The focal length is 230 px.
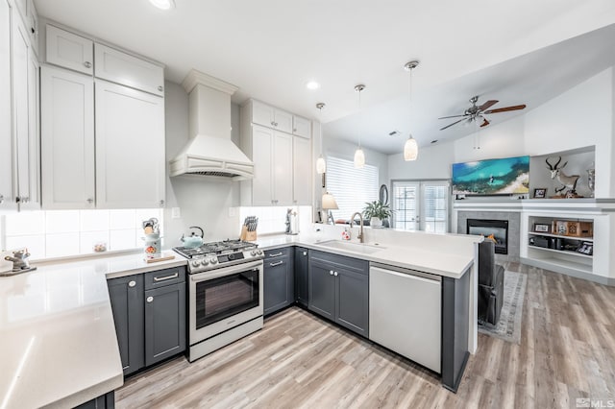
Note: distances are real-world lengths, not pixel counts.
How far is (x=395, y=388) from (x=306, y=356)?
2.58 ft

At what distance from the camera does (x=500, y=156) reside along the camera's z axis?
566 cm

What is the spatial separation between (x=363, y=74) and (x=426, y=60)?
0.61 meters

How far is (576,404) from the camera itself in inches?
65.0

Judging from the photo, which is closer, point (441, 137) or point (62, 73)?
point (62, 73)

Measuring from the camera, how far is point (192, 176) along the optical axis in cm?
275

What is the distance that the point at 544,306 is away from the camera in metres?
3.15

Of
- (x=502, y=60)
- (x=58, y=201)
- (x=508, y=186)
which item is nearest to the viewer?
(x=58, y=201)

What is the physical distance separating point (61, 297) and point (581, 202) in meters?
6.96

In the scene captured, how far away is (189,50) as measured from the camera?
2154mm

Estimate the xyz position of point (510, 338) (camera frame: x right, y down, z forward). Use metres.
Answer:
(2.14, 1.41, 2.46)

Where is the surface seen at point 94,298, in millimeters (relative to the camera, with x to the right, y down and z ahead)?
(-1136, 500, 1246)

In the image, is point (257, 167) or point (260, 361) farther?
point (257, 167)

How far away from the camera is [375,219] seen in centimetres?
301

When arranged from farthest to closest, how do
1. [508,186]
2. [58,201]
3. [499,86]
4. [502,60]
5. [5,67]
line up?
1. [508,186]
2. [499,86]
3. [502,60]
4. [58,201]
5. [5,67]

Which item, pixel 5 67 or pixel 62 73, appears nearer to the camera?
pixel 5 67

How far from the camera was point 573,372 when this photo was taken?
6.38 ft

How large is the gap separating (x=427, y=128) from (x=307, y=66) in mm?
3701

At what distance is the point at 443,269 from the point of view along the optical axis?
71.9 inches

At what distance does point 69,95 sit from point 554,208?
7.50 metres

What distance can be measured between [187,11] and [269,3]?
61 centimetres

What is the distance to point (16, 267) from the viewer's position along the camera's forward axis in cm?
172

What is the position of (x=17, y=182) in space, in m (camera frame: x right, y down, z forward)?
(-1.69, -0.13, 1.36)
